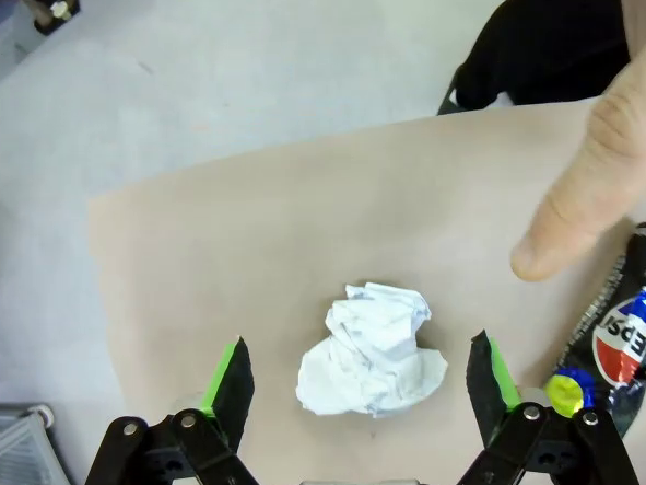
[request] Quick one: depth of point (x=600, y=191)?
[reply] 8.0 centimeters
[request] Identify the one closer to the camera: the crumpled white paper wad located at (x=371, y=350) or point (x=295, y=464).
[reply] The crumpled white paper wad located at (x=371, y=350)
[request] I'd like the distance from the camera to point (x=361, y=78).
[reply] 105.4 centimeters
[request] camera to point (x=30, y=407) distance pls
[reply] 115.0 centimeters
